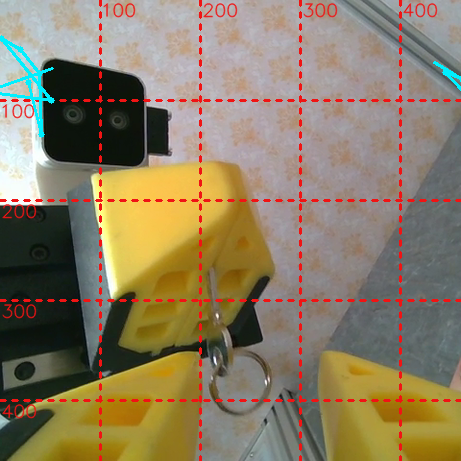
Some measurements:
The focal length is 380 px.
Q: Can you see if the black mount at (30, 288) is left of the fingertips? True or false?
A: True.
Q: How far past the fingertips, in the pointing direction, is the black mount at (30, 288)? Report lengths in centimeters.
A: Around 3.8cm.
